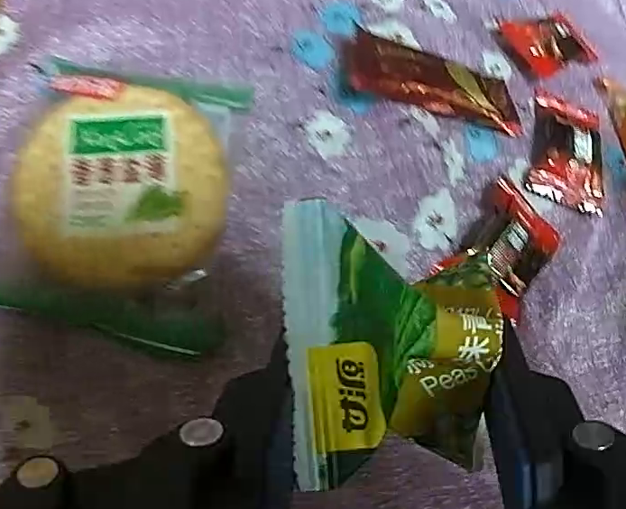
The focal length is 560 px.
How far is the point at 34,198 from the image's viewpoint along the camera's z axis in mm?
161

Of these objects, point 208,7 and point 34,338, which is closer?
point 34,338

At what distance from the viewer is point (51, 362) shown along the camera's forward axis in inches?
6.19

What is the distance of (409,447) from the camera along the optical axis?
172 millimetres

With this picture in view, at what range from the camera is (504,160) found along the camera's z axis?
0.752 feet

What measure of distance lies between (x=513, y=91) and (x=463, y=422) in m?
0.192

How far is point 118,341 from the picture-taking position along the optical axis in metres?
0.165

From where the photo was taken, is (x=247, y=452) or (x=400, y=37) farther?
(x=400, y=37)

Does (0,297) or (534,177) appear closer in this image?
(0,297)

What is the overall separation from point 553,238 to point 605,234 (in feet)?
0.125

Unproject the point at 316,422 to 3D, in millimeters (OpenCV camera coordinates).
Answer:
(0, 31, 99)

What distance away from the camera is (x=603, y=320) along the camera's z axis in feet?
0.689

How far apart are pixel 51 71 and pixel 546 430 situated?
20.4 cm

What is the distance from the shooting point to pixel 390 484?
0.167 metres

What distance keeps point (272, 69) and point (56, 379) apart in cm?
14.3

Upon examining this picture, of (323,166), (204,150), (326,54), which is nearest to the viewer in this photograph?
(204,150)

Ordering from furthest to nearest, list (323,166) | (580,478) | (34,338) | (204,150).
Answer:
(323,166)
(204,150)
(34,338)
(580,478)

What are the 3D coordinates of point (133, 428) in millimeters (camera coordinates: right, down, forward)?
(-55, 53, 157)

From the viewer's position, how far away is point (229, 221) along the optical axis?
18.9cm

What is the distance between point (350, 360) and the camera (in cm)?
10.0

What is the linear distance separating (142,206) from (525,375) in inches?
4.83

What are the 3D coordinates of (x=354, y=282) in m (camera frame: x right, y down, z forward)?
(0.007, 0.005, 0.102)

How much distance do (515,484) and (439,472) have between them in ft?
0.329
